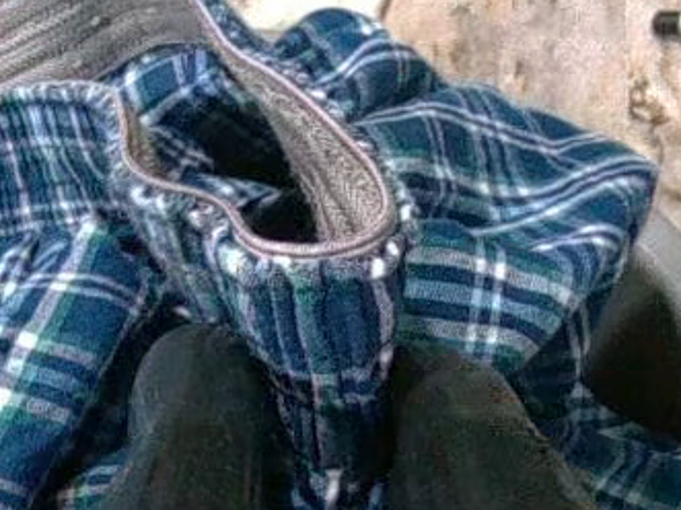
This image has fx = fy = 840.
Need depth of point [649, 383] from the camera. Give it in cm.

About 20.3 cm.

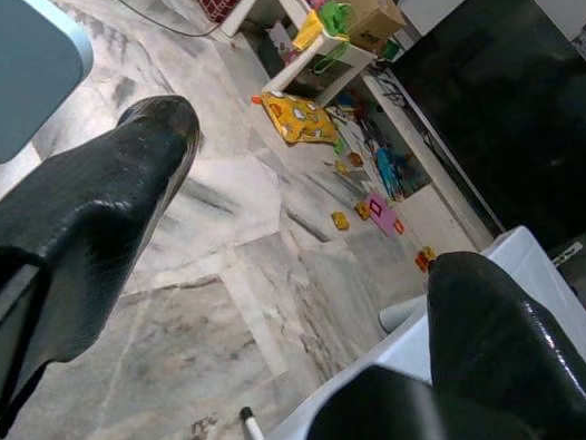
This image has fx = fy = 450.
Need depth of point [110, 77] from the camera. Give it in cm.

About 122.3 cm.

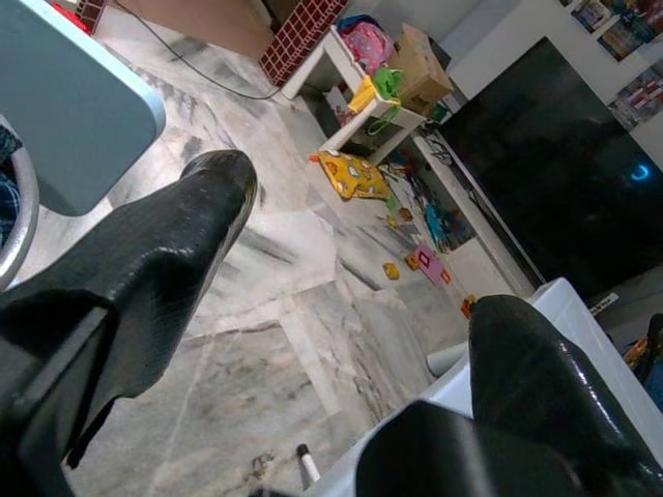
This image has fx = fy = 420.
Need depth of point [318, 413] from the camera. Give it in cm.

About 109.7 cm.

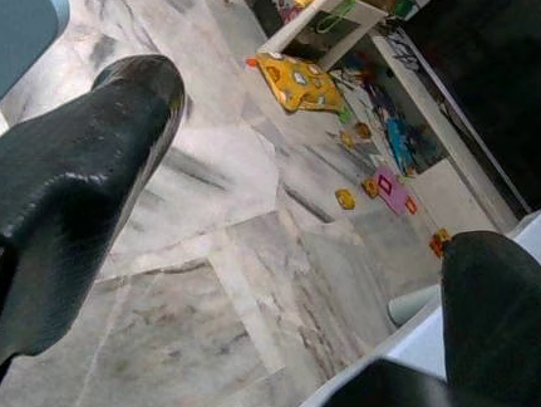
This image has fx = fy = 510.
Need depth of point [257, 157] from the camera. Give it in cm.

About 147.3 cm.

